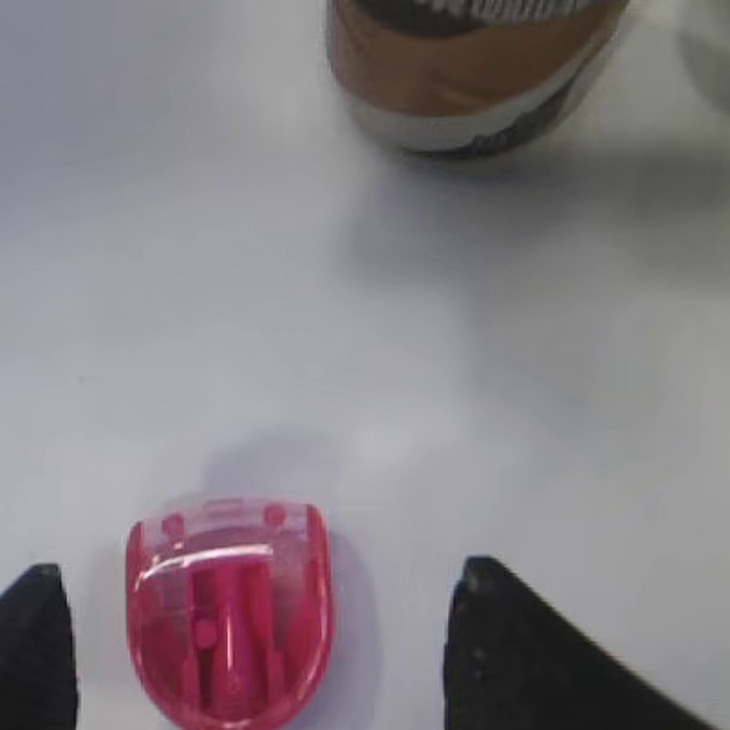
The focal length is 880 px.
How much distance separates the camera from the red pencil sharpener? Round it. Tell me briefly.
Looking through the camera, the red pencil sharpener is about 6 inches away.
